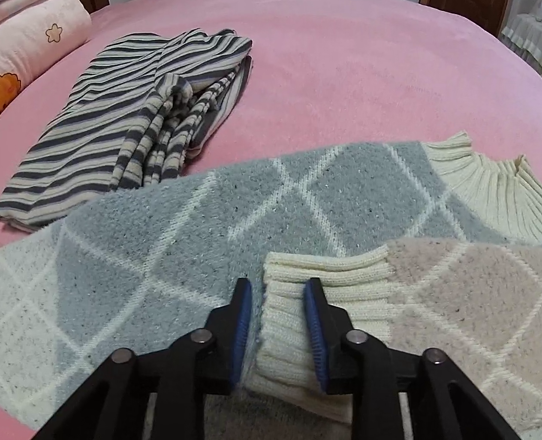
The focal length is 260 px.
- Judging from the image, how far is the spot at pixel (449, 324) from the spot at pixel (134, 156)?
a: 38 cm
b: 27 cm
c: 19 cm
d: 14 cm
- c
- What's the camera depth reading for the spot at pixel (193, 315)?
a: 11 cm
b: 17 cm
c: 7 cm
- a
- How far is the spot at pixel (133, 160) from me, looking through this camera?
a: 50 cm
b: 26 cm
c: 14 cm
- c
